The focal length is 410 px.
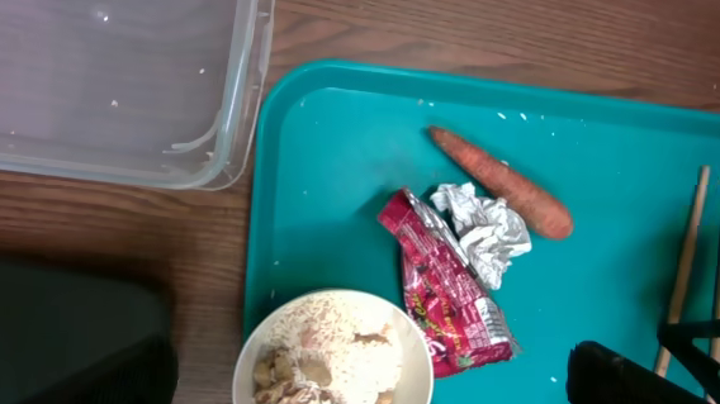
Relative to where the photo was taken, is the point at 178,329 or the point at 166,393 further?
the point at 178,329

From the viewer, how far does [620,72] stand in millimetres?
314

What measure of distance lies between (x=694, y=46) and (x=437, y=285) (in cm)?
28.9

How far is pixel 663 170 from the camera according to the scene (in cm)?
32.2

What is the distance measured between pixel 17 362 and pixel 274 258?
16.8 cm

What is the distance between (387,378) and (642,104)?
0.900 ft

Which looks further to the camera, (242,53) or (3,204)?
(3,204)

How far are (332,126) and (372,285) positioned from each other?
0.374 feet

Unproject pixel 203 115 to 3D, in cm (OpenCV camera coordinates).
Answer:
(-10.0, -5.5, 26.7)

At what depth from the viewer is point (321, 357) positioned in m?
0.266

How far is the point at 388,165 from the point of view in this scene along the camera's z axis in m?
0.287

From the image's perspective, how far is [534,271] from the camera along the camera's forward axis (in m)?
0.309

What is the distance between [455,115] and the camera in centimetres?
29.2

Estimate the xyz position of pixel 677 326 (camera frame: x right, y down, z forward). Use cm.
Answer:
(24.8, 9.7, 30.7)

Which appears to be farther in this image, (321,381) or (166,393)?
(321,381)

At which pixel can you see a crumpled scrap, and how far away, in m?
[482, 229], 0.259 m

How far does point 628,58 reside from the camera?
314mm

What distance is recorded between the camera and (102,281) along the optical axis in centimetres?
26.0
